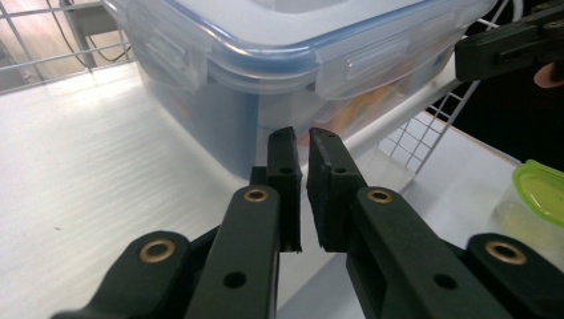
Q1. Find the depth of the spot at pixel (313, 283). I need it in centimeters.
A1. 30.3

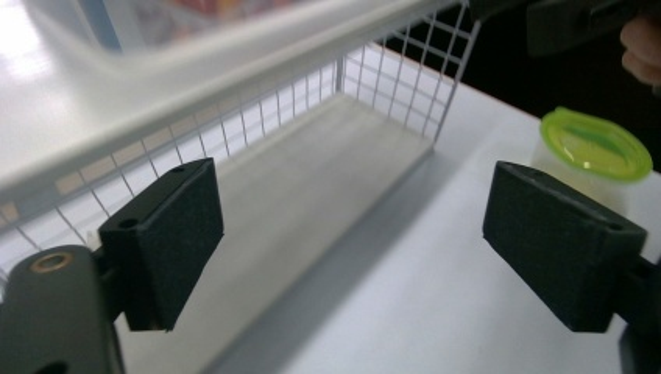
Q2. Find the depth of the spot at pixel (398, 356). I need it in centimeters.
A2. 25.5

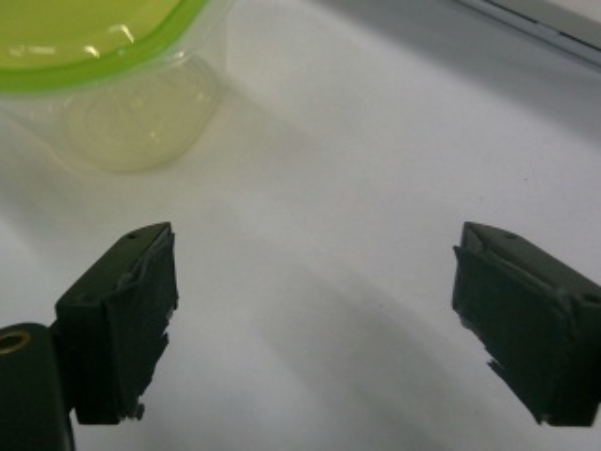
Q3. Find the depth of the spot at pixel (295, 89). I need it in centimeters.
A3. 17.7

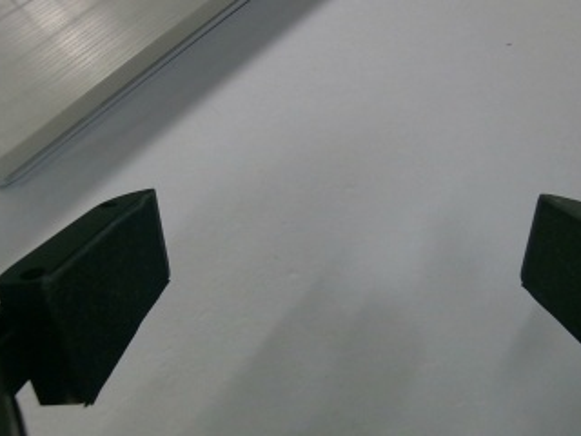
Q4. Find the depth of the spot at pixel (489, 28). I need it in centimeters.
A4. 18.9

